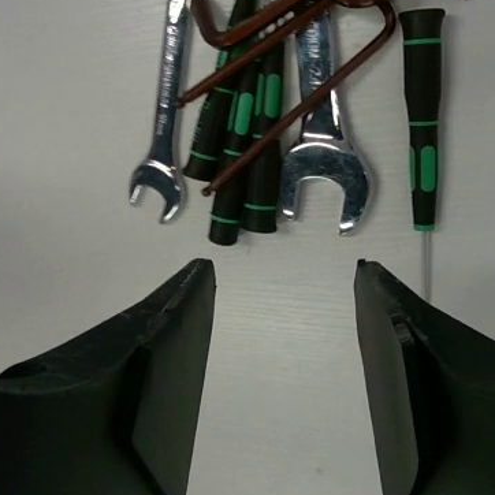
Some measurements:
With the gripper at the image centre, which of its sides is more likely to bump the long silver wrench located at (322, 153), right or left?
right
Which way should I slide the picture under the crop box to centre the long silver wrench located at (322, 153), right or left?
left
